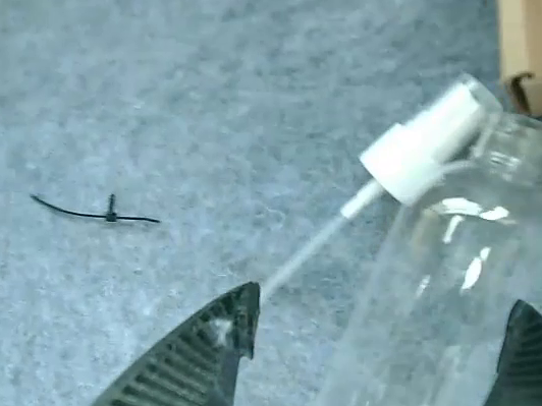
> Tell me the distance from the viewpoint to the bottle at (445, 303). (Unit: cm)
The camera is 14.7 centimetres from the bottle at (445, 303).
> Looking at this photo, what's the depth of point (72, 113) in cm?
26.6 centimetres from the camera.
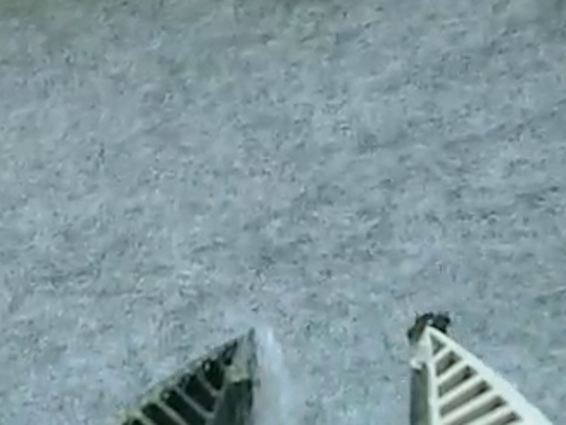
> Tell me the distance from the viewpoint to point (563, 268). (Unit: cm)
The camera is 20.1 centimetres from point (563, 268).
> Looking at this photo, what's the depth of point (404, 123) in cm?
23.9 centimetres from the camera.
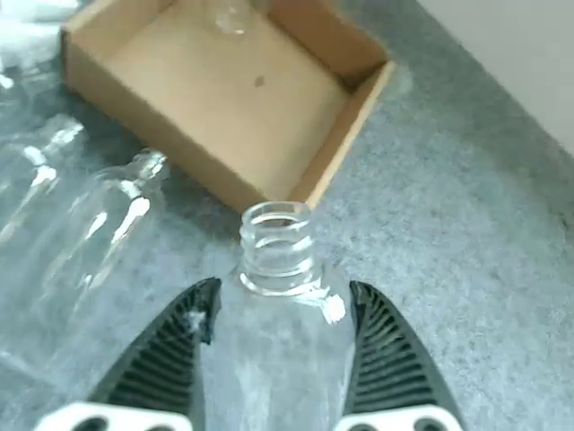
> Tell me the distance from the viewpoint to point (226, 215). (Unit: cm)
The camera is 24.5 centimetres from point (226, 215).
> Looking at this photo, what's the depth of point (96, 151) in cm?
22.2 centimetres from the camera.
